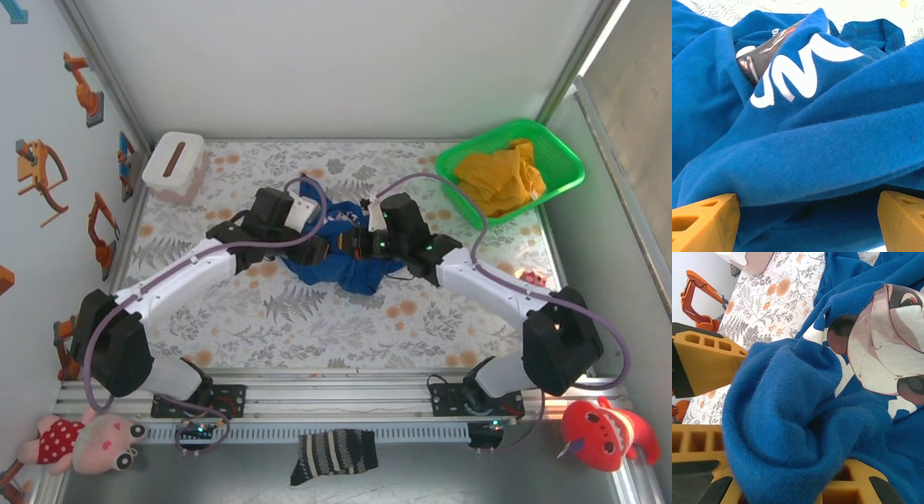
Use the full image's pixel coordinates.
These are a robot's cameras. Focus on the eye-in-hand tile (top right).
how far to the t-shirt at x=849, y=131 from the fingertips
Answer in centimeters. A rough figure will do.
4
